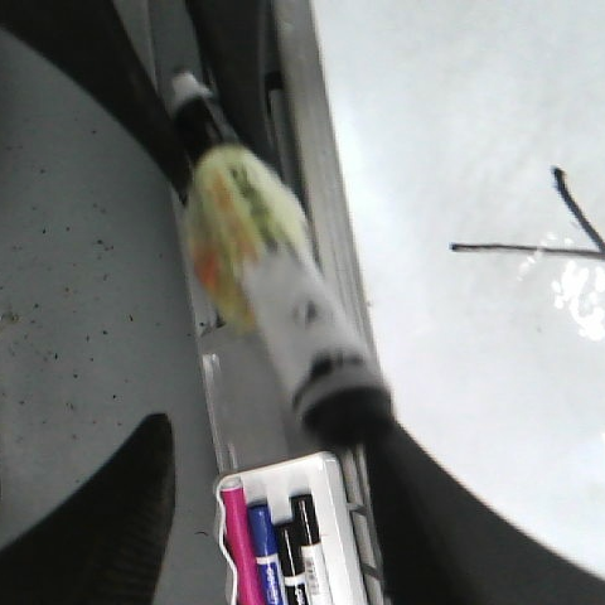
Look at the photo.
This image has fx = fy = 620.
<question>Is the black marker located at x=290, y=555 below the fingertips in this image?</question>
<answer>yes</answer>
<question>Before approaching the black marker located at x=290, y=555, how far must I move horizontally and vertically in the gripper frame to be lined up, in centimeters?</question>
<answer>1.0 to the right / 23.5 down</answer>
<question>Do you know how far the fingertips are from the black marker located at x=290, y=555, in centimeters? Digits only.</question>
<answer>32.3</answer>
